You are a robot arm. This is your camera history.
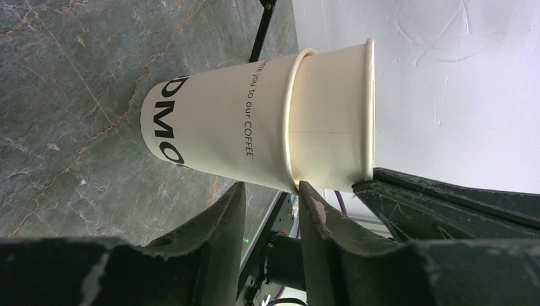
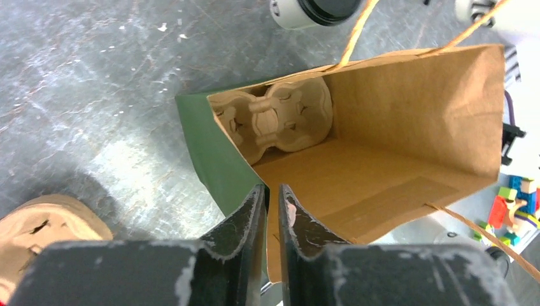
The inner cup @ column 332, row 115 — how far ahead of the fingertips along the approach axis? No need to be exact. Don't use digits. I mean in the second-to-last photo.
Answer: One centimetre.
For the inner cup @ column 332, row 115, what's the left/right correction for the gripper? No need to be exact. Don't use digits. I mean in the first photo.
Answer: Right three centimetres.
